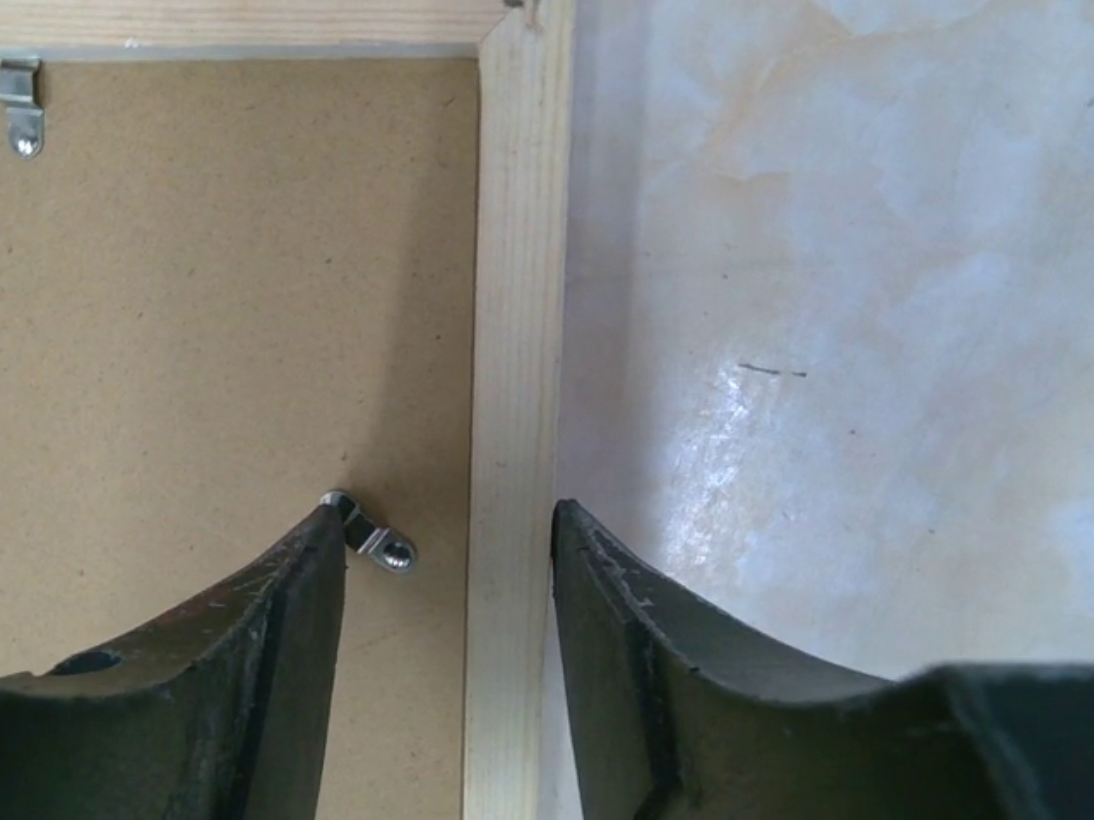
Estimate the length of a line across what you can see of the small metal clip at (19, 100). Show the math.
Real span ≈ 1.8 cm
Opposite edges: (16, 58), (23, 155)
Apparent span = sqrt((23 - 16)^2 + (155 - 58)^2) = 97 px
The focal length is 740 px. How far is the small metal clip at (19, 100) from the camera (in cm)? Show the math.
Distance from the camera = focal length * real span / apparent span = 740 * 1.8 / 97 = 13.7 cm
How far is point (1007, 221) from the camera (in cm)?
13.3
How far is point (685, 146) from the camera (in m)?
0.14
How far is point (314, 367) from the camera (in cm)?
15.3
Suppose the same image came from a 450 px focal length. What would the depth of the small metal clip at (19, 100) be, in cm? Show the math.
Distance from the camera = focal length * real span / apparent span = 450 * 1.8 / 97 = 8.4 cm
